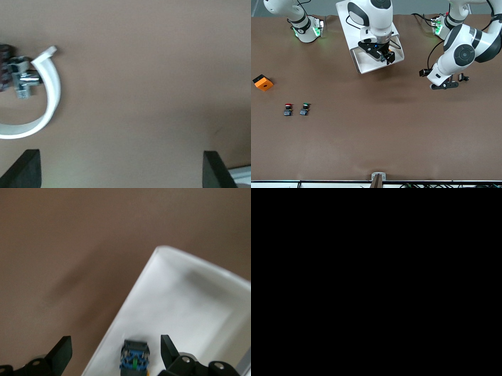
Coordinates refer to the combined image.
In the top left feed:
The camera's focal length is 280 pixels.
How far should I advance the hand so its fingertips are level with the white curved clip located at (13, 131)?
241 mm
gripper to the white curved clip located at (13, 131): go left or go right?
Left
